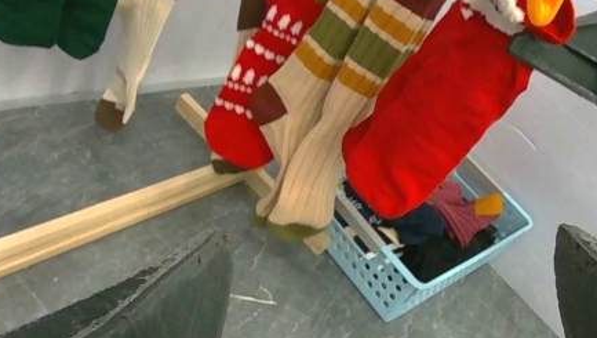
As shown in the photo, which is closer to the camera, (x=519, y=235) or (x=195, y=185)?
(x=195, y=185)

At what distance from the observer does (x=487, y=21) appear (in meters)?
0.400

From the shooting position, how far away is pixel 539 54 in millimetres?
391

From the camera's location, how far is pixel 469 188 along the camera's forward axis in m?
0.870

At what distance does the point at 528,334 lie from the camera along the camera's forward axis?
760 millimetres

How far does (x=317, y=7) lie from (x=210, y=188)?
0.856ft

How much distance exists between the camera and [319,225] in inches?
24.04

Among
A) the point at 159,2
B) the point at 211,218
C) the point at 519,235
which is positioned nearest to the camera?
the point at 159,2

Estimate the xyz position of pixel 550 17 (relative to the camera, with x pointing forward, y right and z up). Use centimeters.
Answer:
(33.2, 14.8, 9.0)

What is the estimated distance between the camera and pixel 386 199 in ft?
1.513

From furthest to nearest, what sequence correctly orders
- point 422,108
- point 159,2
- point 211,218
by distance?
point 211,218
point 159,2
point 422,108

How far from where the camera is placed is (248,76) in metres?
0.591

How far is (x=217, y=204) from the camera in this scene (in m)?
0.710

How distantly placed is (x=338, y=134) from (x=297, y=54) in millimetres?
84

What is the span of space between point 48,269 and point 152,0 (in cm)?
27.3

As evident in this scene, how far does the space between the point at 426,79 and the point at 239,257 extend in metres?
0.325

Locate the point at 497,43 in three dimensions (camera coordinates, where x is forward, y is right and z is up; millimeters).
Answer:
(400, 139, 88)

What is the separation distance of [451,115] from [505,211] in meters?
0.457

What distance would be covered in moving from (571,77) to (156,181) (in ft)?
1.540

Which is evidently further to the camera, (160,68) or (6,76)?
(160,68)

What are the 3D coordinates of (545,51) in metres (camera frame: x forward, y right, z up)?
(0.389, 0.170, 0.081)

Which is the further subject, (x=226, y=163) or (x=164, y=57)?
(x=164, y=57)

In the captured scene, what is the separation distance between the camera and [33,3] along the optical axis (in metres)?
0.566
